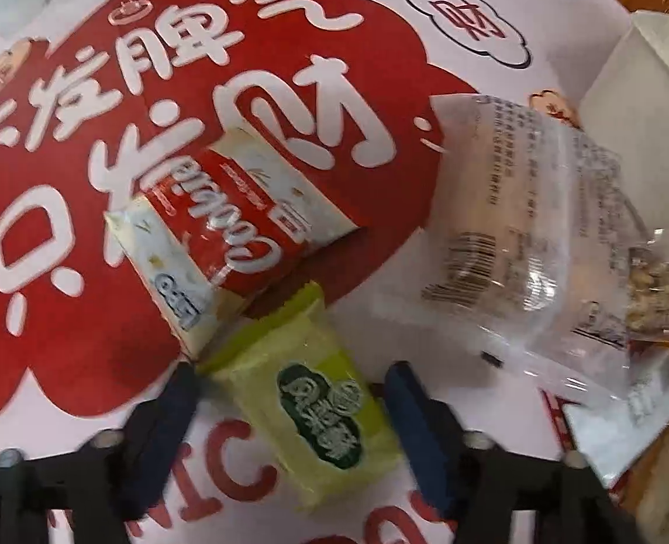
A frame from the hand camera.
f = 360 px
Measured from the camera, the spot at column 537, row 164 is 4.1 in away.
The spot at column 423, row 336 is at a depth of 5.2 in.
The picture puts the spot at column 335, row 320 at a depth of 5.1 in.
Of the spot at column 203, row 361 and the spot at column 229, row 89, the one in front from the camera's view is the spot at column 203, row 361.
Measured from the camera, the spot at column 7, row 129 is 5.5 in away.
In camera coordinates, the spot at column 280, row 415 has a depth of 4.1 in.
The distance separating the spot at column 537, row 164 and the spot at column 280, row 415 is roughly 4.6 in.
